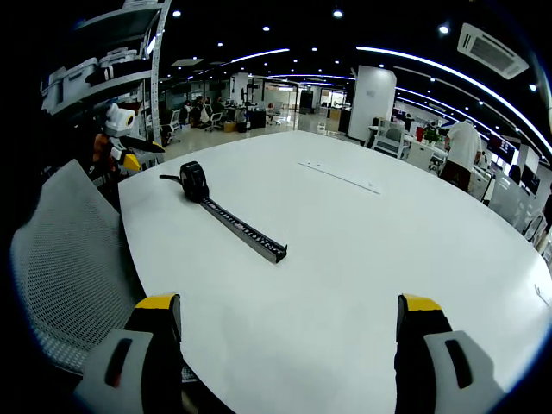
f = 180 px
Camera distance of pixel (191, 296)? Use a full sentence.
Seen from the camera, pixel (191, 296) lies at a depth of 21.6 cm.

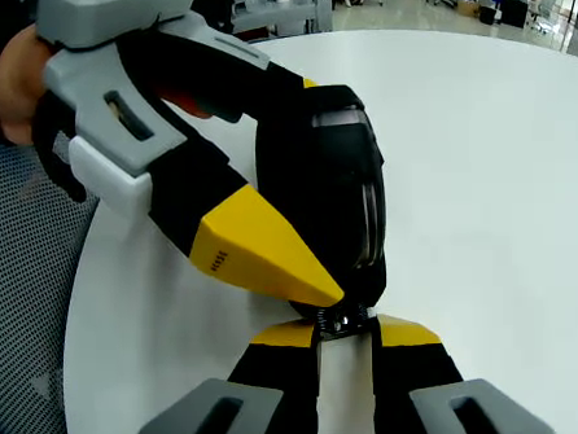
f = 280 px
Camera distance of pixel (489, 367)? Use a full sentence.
Seen from the camera, pixel (489, 367) lies at a depth of 9.4 cm.

